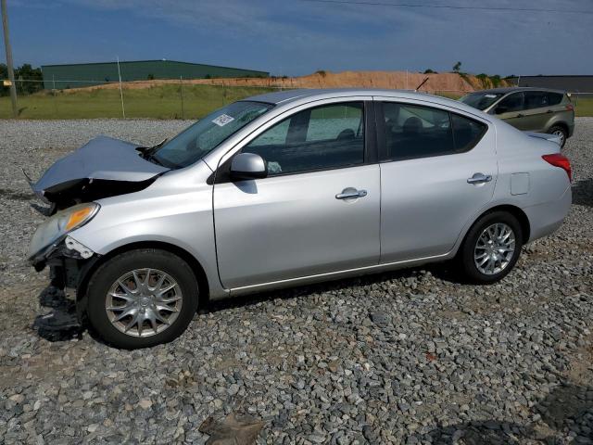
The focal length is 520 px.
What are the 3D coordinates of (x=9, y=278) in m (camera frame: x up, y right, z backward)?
(-0.52, -2.65, -4.81)

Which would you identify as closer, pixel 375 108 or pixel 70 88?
pixel 375 108

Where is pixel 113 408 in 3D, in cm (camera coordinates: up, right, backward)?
(-108, -106, -302)

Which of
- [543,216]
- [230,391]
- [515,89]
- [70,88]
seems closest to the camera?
[230,391]

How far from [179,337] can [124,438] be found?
1060 millimetres

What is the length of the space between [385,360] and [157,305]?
1.61 metres

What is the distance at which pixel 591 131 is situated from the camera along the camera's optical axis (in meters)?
20.6

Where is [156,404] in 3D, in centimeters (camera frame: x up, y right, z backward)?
(-107, -82, -306)

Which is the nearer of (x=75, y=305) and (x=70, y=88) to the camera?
(x=75, y=305)

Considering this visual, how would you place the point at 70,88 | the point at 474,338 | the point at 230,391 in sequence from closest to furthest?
the point at 230,391, the point at 474,338, the point at 70,88

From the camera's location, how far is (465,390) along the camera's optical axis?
323cm

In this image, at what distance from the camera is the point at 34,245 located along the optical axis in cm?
356

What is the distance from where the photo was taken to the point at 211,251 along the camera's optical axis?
3625mm

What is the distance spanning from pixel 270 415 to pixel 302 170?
1.76 metres

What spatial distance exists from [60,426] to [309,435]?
1.36 metres

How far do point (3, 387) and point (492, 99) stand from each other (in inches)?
493

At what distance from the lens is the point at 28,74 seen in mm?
54844

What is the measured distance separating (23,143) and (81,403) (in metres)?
13.3

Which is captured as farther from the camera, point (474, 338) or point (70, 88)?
point (70, 88)

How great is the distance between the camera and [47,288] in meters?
4.55

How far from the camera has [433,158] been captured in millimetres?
4305

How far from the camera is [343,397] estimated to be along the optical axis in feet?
10.3

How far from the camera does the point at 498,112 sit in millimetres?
12859
